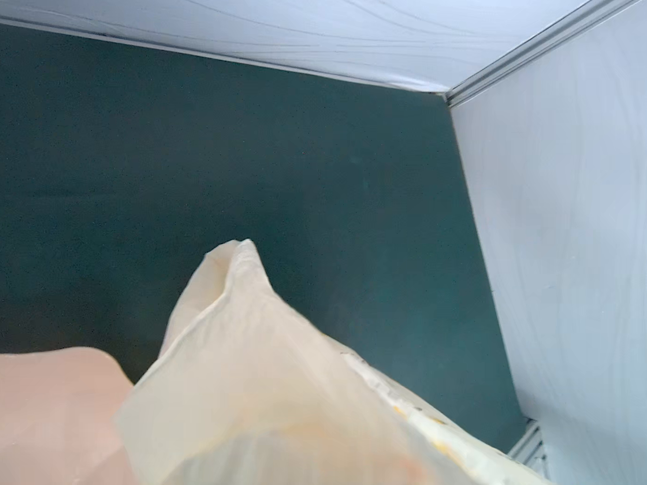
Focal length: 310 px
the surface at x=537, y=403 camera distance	68cm.
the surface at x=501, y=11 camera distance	45cm.
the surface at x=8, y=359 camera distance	27cm.
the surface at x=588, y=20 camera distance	49cm.
